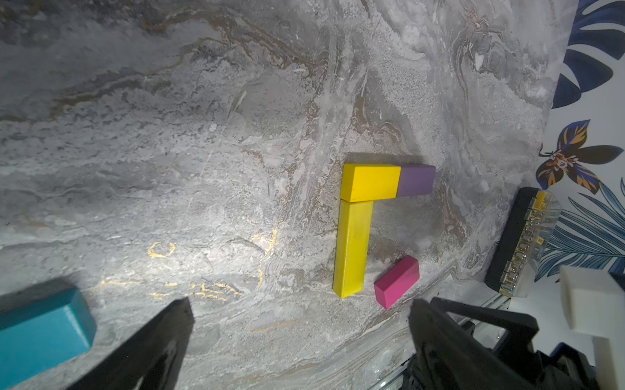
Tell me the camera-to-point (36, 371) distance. About 4.3 in.
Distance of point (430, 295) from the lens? About 14.2 in.
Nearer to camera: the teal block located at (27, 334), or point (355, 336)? The teal block located at (27, 334).
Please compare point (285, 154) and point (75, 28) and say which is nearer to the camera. Point (75, 28).
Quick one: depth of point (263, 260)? About 7.3 in.
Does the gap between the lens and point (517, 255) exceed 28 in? No.
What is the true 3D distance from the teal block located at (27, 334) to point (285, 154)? About 6.3 in.
